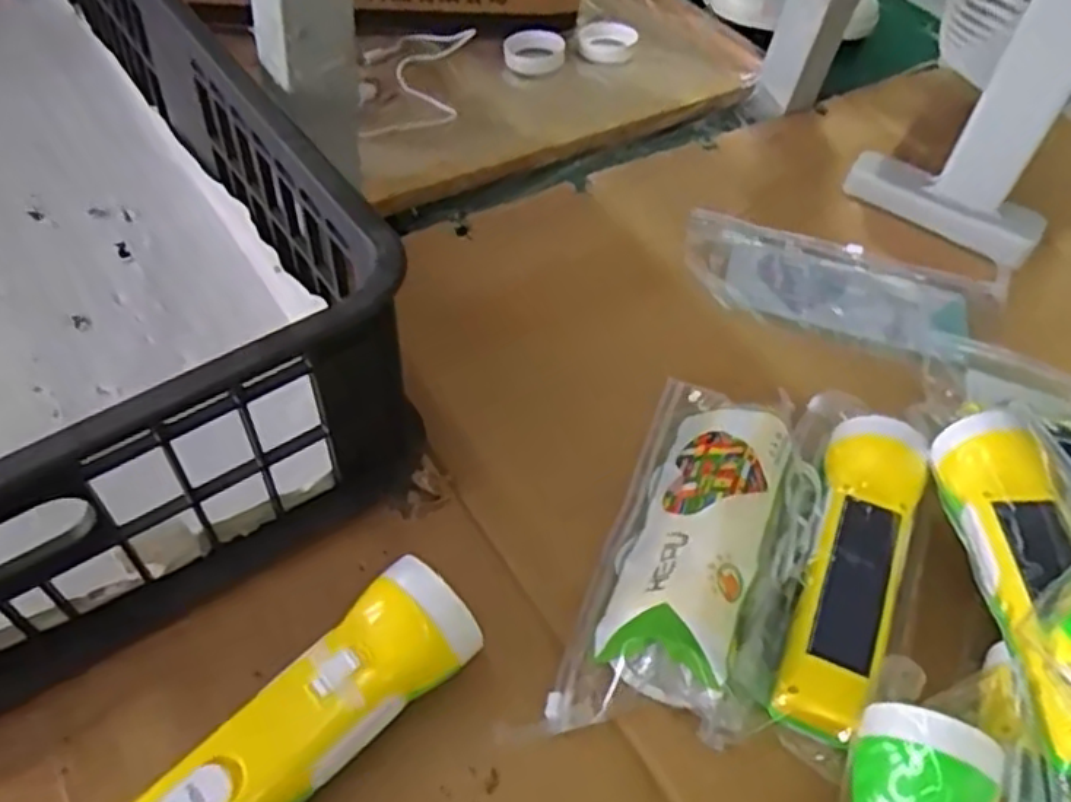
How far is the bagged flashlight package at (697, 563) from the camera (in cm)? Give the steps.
Endpoints: (676, 379), (591, 725)
Actual size ≈ 17.6 cm
Size in the image = √((676 - 591)² + (725 - 379)²) = 356 px
Focal length ≈ 870 px
Depth = focal length × actual size / size in the image = 870 × 17.6 / 356 = 43.0 cm
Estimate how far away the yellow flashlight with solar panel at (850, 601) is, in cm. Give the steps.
Endpoints: (888, 415), (812, 736)
Actual size ≈ 16.5 cm
Size in the image = √((888 - 812)² + (736 - 415)²) = 330 px
Depth = focal length × actual size / size in the image = 870 × 16.5 / 330 = 43.5 cm
